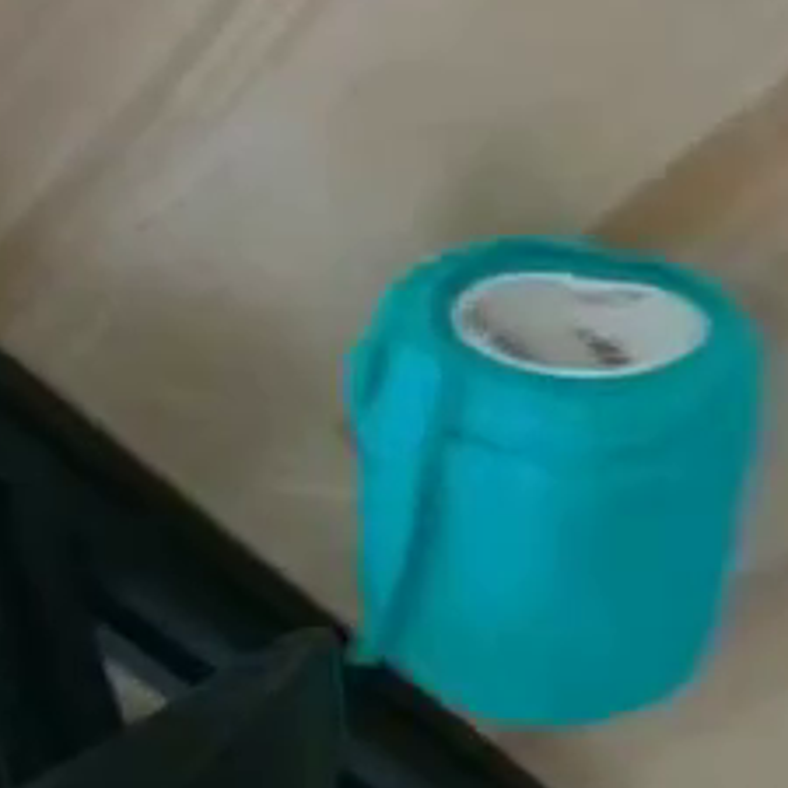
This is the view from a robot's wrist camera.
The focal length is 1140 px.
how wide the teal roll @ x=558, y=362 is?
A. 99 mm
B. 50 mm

B

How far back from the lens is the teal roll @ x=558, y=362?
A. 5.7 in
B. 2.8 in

A

